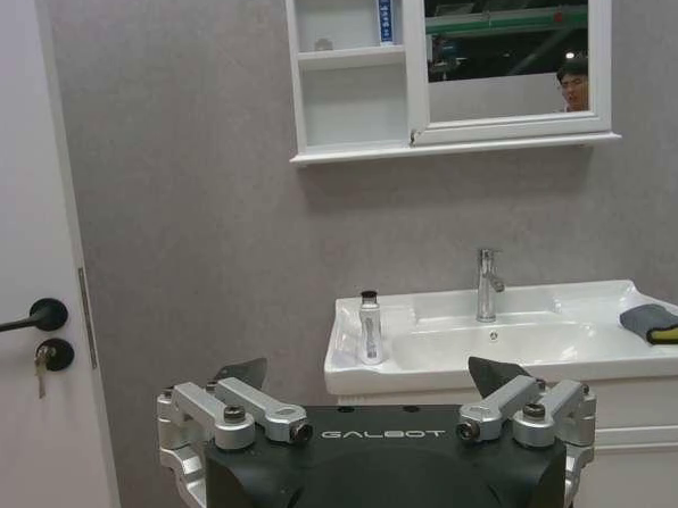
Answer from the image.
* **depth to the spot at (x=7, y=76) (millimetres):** 666
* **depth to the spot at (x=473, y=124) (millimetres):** 1078
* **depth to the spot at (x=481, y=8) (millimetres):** 1071
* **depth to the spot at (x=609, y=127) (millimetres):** 1068
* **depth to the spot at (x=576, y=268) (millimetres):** 1223
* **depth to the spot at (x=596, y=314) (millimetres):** 1138
